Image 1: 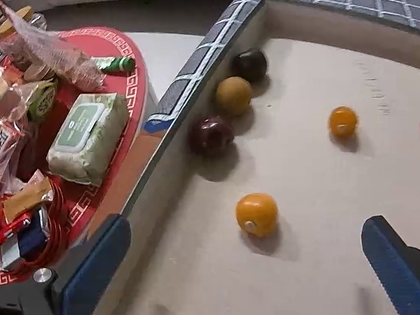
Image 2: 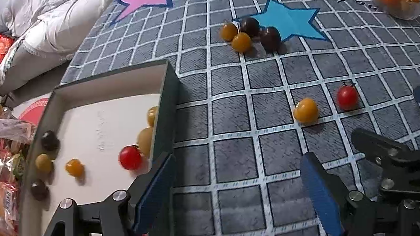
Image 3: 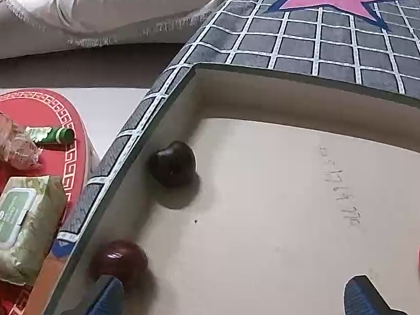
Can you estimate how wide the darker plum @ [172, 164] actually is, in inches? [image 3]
About 1.0 inches.

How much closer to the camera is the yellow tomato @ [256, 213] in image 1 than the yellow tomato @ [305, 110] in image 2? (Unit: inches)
1.1 inches.

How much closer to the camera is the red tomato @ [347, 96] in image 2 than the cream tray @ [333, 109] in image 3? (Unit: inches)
1.4 inches.

